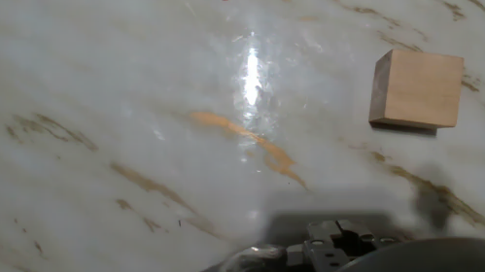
**Question:** How far is the block from me, looking through this camera? (in centimetres)
**Answer:** It's roughly 31.4 cm from the lens.

**Question:** The block width? (in centimetres)
**Answer:** 6.2 cm wide.

